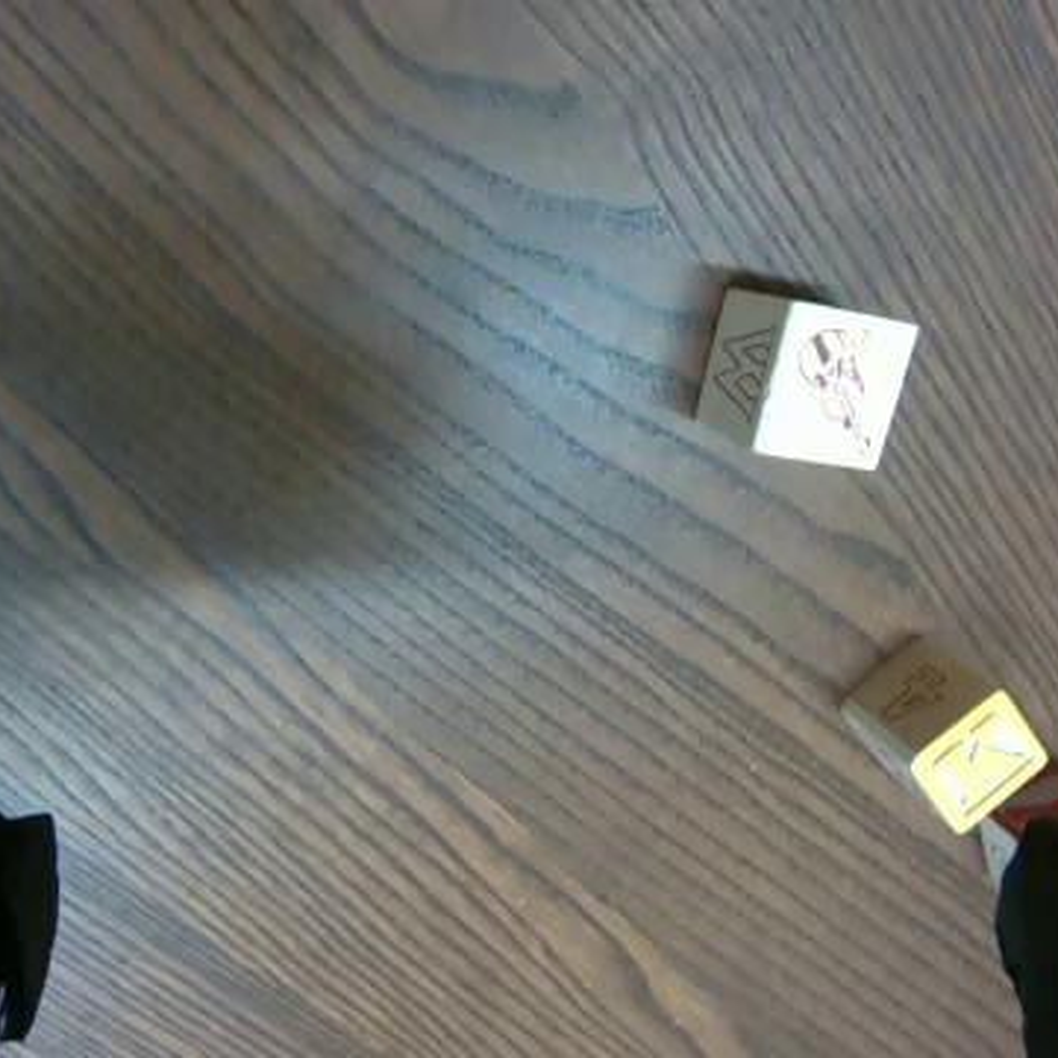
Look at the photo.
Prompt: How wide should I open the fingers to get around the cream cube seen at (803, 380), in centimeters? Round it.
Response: ~4 cm

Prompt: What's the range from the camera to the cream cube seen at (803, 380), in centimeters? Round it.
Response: ~19 cm

